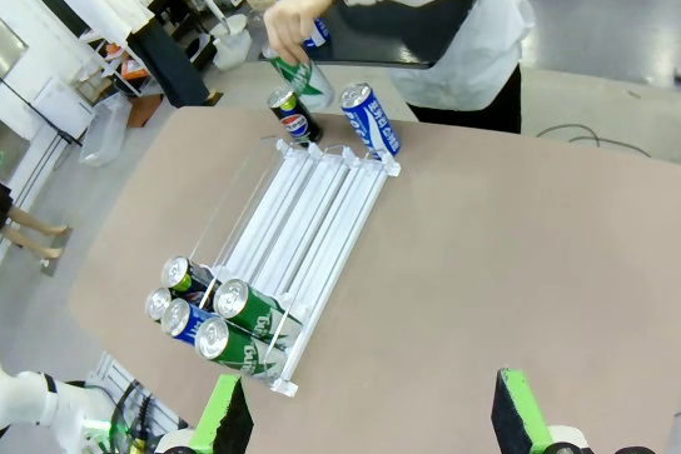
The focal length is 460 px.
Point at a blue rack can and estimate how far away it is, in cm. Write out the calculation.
Pixel: (368, 118)
Opposite edges: (348, 85), (387, 151)
Span in pixels = sqrt((387 - 348)**2 + (151 - 85)**2) = 77 px
Physical span ~ 11.8 cm
Depth = focal length * physical span / span in pixels = 460 * 11.8 / 77 = 70.5 cm
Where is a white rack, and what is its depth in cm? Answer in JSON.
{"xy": [303, 199], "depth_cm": 74.0}
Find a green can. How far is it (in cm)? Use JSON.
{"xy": [223, 343], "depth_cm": 49.9}
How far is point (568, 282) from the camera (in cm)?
52.6
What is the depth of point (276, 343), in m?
0.580
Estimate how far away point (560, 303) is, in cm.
52.0
